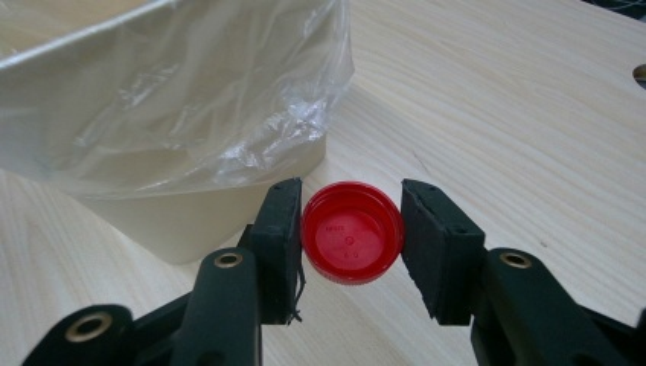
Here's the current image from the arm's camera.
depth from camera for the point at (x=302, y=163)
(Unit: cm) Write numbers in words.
twenty-two centimetres
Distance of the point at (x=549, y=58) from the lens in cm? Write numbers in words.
thirty centimetres
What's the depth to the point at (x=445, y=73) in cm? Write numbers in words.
thirty centimetres
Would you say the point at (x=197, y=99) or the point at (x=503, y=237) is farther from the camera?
the point at (x=503, y=237)
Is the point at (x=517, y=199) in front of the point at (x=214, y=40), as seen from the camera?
no
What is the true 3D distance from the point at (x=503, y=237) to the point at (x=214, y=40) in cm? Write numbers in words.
nineteen centimetres
